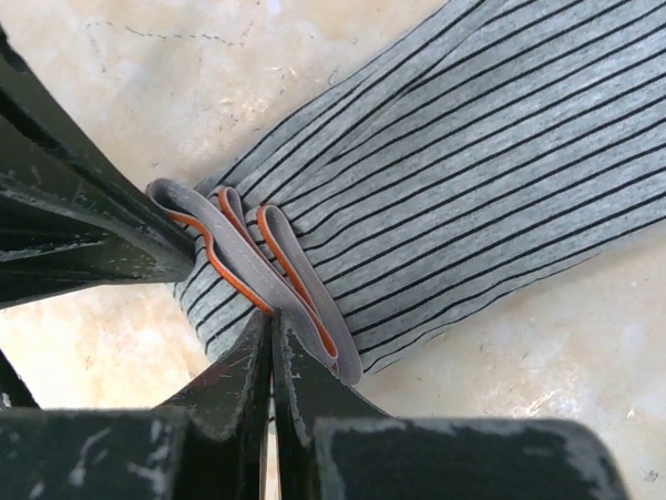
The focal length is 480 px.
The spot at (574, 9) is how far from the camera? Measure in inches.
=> 5.9 in
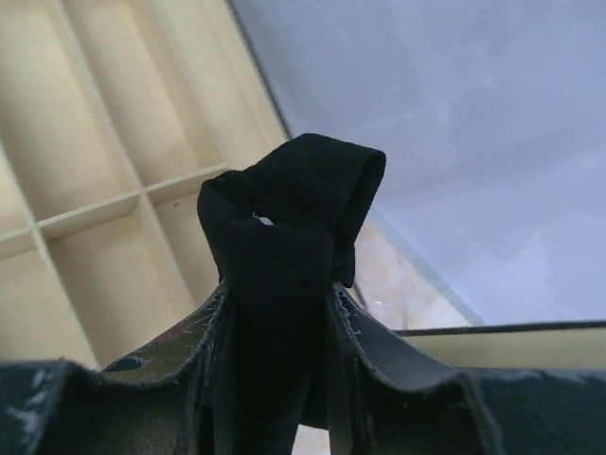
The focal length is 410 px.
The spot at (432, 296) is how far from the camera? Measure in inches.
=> 15.7 in
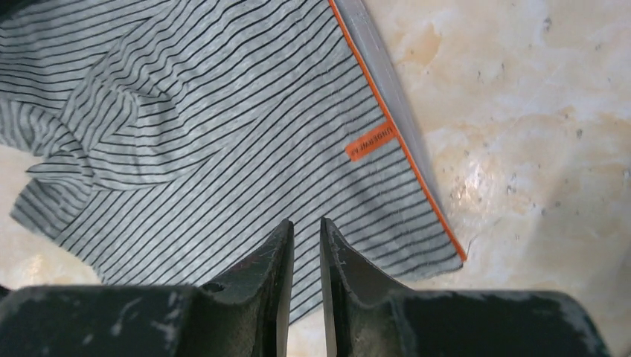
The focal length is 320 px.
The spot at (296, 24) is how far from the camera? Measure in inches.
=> 7.3 in
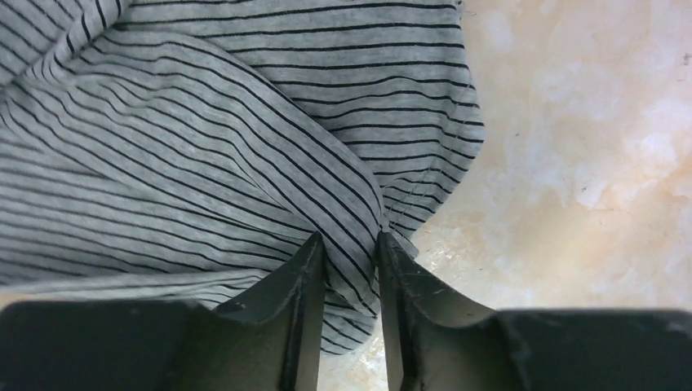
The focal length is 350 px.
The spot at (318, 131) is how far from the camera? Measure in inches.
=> 5.7 in
